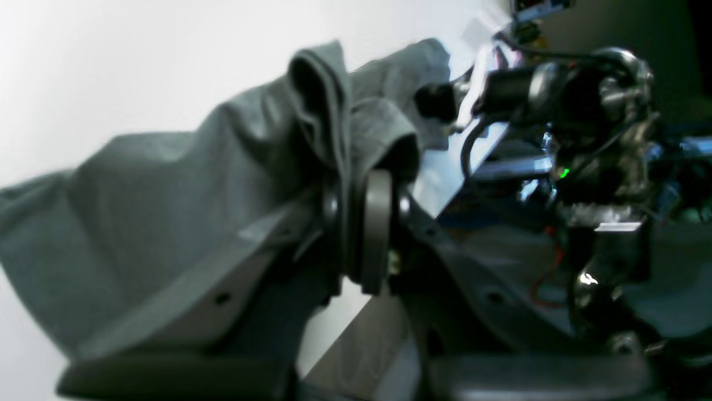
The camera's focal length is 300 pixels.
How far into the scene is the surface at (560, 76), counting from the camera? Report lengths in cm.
29.2 cm.
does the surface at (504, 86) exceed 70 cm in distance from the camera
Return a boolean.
False
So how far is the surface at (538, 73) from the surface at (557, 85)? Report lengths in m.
0.022 m.
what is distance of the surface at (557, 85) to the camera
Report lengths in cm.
29.2 cm.
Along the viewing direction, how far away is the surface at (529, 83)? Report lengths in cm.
30.7 cm.
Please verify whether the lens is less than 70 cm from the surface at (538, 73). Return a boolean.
True
